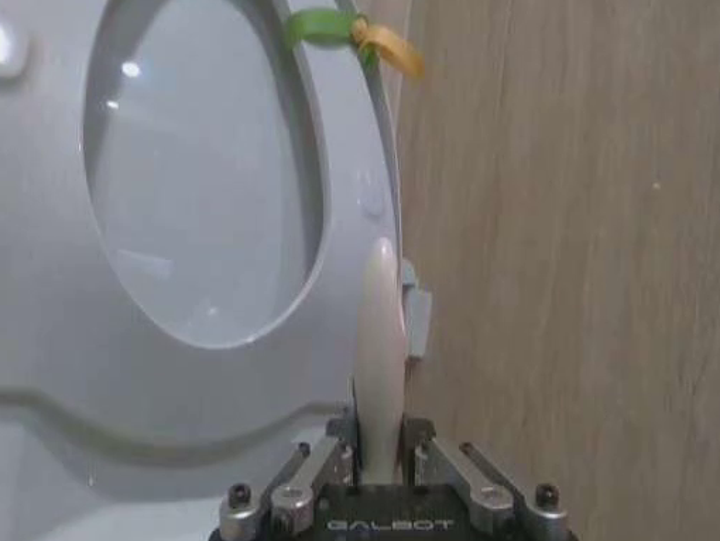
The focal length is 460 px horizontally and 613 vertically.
Input: Work out which of the spot at pixel 444,353 and the spot at pixel 324,243 is closer to the camera.
(A) the spot at pixel 444,353
(B) the spot at pixel 324,243
Output: B
Input: What is the distance between the camera and the white handle located at 379,367?
(A) 0.32 m
(B) 0.53 m
(C) 0.88 m
(D) 0.19 m
Output: D
Input: How far is the spot at pixel 156,252 from me, looking through this camera?
(A) 0.58 m
(B) 0.85 m
(C) 0.40 m
(D) 1.24 m
Output: C
Input: Okay, how far behind the spot at pixel 27,246 does the spot at pixel 250,341 sit?
(A) 0.02 m
(B) 0.18 m
(C) 0.09 m
(D) 0.04 m
Output: C
Input: Check whether the distance from the camera to the spot at pixel 281,257 exceeds 0.8 m.
(A) Yes
(B) No
Output: B
